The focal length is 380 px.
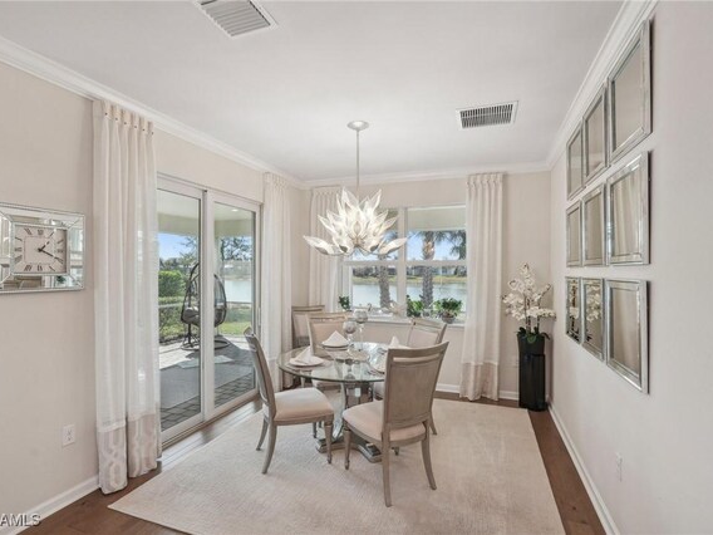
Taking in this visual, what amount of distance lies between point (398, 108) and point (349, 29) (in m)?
1.04

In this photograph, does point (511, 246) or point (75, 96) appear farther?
point (511, 246)

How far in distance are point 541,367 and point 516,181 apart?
2113 mm

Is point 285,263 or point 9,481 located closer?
point 9,481

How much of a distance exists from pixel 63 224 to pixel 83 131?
2.14 ft

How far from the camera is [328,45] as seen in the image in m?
2.08

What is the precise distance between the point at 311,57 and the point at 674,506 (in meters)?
2.71

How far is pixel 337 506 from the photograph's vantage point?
2343 millimetres

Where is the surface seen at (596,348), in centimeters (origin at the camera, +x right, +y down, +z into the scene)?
(150, 51, 236)

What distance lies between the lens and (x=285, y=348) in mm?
4653

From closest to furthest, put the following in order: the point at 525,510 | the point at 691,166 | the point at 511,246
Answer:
the point at 691,166 → the point at 525,510 → the point at 511,246

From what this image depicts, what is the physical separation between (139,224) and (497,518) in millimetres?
3083

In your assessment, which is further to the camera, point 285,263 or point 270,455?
point 285,263

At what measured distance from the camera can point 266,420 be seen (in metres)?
2.92

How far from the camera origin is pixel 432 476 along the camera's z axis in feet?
8.37

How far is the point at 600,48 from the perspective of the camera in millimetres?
2091

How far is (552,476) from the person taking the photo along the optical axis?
107 inches

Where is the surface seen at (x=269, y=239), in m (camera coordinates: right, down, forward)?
(-1.02, -0.33, 4.40)

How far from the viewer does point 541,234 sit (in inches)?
170

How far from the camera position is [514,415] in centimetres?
383

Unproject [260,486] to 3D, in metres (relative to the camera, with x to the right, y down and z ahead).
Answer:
(-0.65, 1.49, 2.55)

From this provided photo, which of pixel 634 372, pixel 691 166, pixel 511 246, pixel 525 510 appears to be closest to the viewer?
pixel 691 166

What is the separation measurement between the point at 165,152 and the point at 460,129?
254cm
